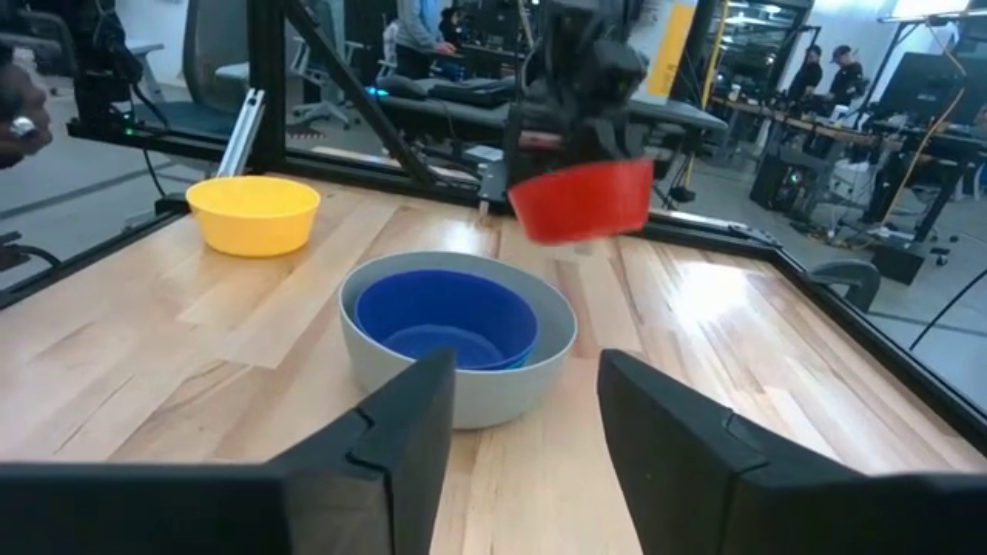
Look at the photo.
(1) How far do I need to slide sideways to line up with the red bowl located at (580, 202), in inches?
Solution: right: 2.1 in
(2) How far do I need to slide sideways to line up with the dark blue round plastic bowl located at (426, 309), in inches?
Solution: left: 2.3 in
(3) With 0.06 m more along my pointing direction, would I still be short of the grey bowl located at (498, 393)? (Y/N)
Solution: Y
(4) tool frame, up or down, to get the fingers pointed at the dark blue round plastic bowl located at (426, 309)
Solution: down
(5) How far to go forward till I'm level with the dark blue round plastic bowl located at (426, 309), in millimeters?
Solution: around 253 mm
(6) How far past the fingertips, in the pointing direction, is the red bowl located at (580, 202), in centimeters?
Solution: around 25.4 cm
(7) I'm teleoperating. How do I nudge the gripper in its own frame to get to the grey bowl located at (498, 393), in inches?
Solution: left: 0.2 in / down: 4.2 in / forward: 6.0 in
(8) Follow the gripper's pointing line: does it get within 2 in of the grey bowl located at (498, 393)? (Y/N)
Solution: N
